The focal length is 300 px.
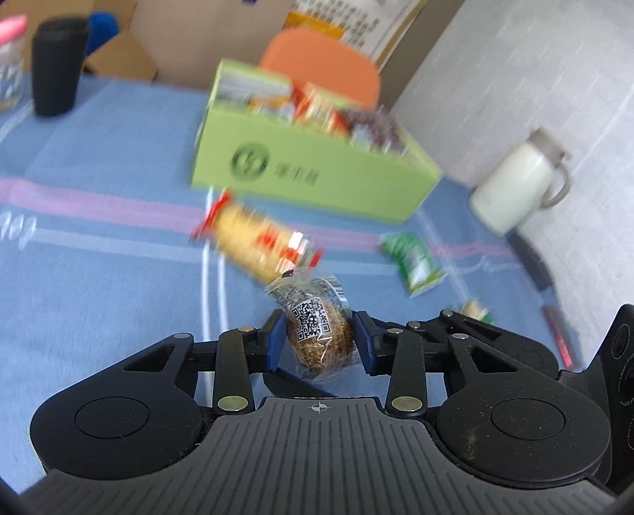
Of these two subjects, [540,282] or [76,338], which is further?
[540,282]

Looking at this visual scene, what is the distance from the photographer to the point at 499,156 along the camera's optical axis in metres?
0.699

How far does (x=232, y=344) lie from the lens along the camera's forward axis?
8.8cm

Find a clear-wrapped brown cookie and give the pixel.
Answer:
(317, 331)

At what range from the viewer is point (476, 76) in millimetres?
757

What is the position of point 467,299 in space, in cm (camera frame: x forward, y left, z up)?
(36.1, -19.4, -6.7)

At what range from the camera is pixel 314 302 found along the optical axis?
141 mm

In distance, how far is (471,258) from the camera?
17.45 inches

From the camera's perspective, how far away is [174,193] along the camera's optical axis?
250 millimetres

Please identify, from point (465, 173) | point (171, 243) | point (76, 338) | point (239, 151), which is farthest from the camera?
point (465, 173)

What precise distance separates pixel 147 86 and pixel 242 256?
369 millimetres

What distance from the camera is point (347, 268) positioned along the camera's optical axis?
294 mm

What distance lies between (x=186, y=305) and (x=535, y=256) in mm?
706

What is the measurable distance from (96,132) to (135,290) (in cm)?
21.9

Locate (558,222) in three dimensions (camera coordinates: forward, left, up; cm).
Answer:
(53.9, -55.9, 6.6)

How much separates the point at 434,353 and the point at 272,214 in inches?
9.15

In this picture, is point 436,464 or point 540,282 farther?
point 540,282

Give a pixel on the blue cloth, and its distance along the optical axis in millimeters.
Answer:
(99, 301), 155 millimeters

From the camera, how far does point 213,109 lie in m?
0.214
